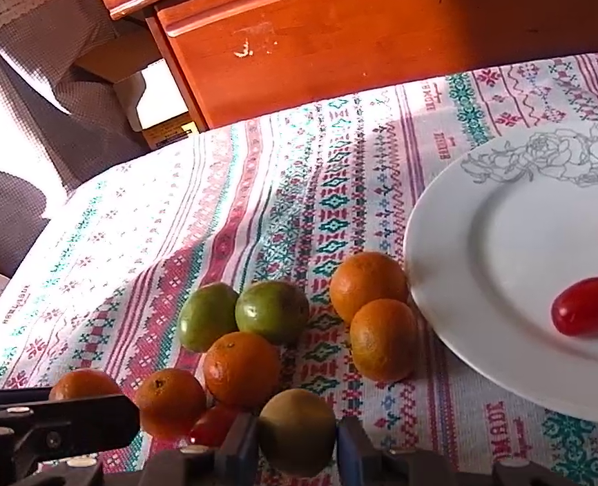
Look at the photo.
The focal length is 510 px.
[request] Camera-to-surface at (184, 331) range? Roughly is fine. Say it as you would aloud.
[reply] Twenty-three centimetres
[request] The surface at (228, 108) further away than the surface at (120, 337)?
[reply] Yes
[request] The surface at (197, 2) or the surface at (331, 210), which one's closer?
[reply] The surface at (331, 210)
